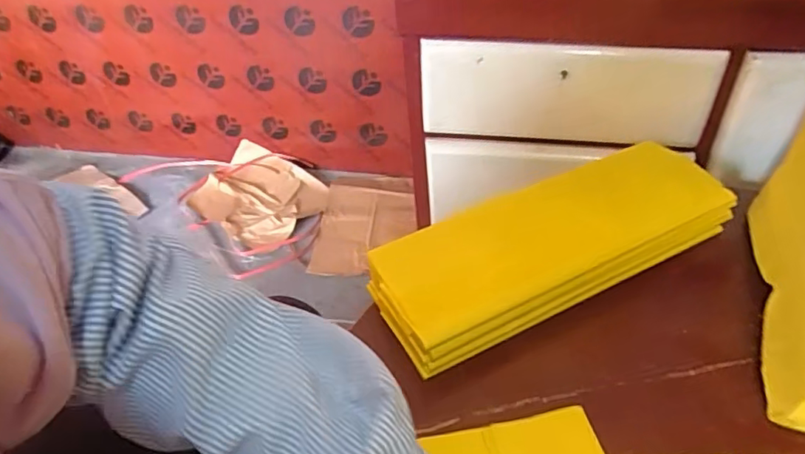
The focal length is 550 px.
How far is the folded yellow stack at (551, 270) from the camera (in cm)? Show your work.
Edge pixels: (387, 322), (700, 166)
True span ≈ 34.1 cm
Span in pixels = sqrt((700 - 387)^2 + (322 - 166)^2) = 350 px
Distance from the camera = focal length * true span / span in pixels = 550 * 34.1 / 350 = 53.6 cm
